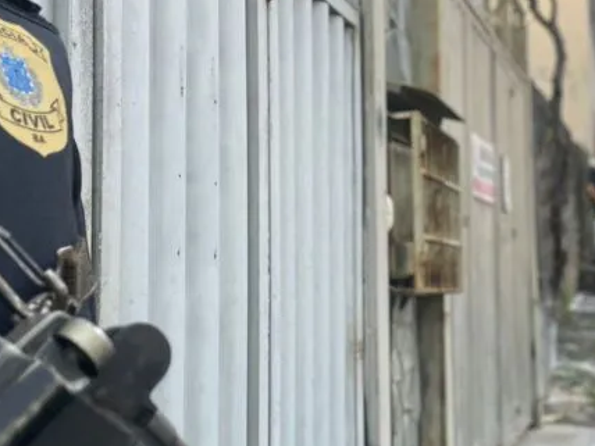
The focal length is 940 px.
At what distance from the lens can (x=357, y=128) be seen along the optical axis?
3.00m

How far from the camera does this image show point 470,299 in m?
4.47

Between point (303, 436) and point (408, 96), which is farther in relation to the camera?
point (408, 96)

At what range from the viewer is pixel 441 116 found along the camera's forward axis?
3.55m

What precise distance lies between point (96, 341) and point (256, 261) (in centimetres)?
140

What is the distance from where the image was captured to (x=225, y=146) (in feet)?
6.95

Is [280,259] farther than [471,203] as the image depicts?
No

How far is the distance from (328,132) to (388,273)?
1.98 ft

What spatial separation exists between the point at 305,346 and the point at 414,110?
3.89 ft

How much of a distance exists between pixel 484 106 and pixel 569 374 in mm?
3144

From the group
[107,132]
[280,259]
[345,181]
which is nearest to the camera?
[107,132]

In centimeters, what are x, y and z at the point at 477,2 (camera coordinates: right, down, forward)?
(93, -114, 481)

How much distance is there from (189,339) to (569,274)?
9.04m

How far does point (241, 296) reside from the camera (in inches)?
84.9

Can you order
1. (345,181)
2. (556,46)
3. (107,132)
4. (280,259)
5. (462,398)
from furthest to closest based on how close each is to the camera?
(556,46)
(462,398)
(345,181)
(280,259)
(107,132)

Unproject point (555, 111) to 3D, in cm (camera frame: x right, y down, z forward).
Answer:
(255, -110, 914)

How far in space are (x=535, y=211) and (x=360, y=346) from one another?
455cm

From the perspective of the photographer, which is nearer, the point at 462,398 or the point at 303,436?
the point at 303,436

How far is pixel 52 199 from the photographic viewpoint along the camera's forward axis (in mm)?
1065

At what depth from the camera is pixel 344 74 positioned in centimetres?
292

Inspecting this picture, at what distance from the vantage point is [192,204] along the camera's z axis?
6.50 feet

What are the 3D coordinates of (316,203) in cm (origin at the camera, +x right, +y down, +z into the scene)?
(5, -6, 267)

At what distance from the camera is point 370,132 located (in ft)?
9.79
